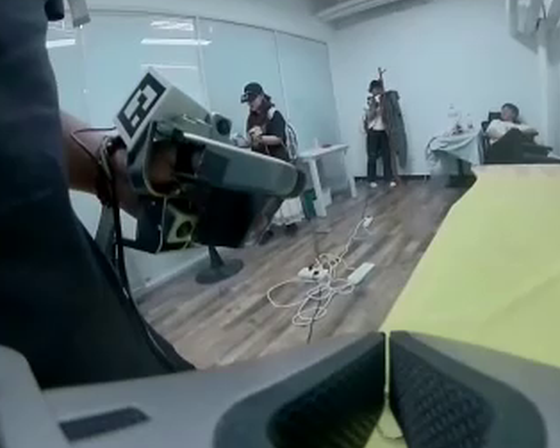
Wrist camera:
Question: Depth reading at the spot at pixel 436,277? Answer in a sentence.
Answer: The distance between the lens and the spot at pixel 436,277 is 41.6 cm.

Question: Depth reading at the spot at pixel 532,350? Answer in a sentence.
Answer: The distance between the lens and the spot at pixel 532,350 is 20.9 cm.

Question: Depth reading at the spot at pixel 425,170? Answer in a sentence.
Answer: The distance between the lens and the spot at pixel 425,170 is 322.4 cm.

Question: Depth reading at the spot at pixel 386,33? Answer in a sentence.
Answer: The distance between the lens and the spot at pixel 386,33 is 290.0 cm.

